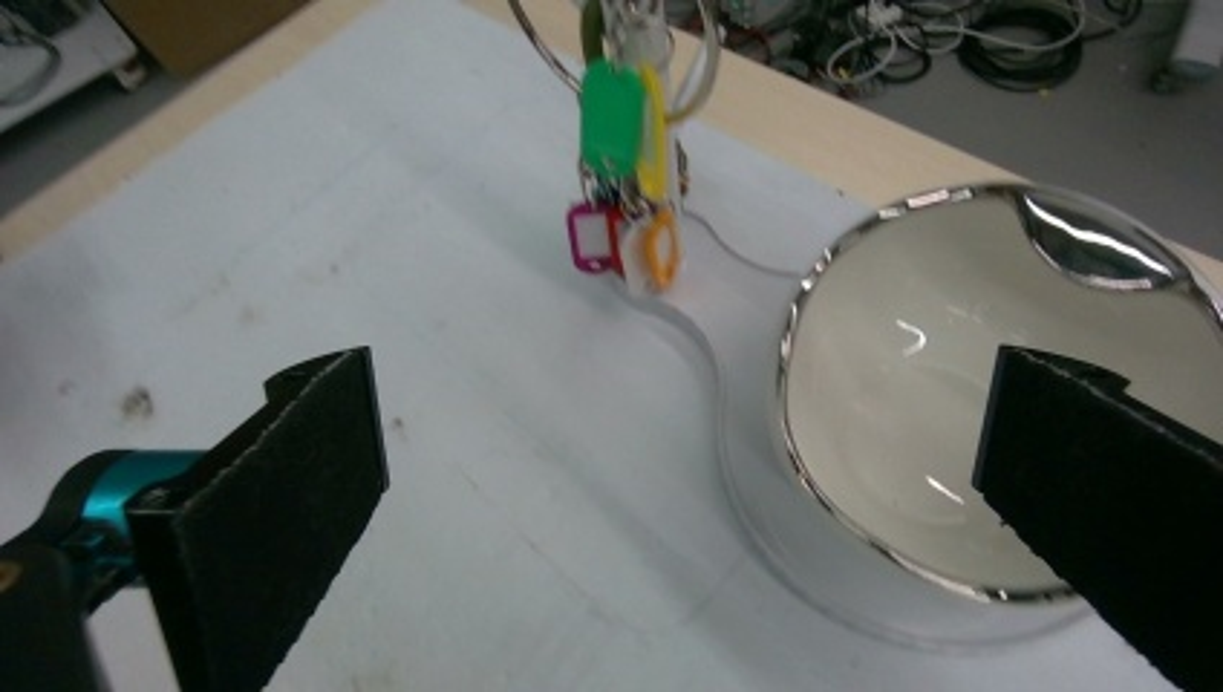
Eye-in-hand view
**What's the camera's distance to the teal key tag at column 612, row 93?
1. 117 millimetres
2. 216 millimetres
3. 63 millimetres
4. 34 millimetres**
2. 216 millimetres

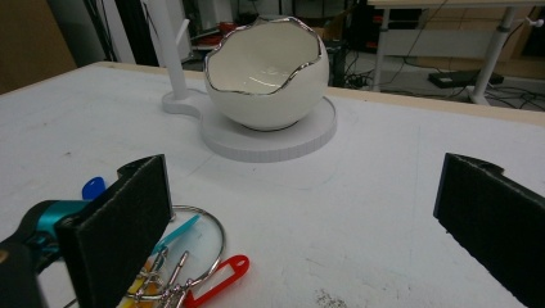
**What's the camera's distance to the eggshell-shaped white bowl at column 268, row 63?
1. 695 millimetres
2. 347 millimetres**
2. 347 millimetres

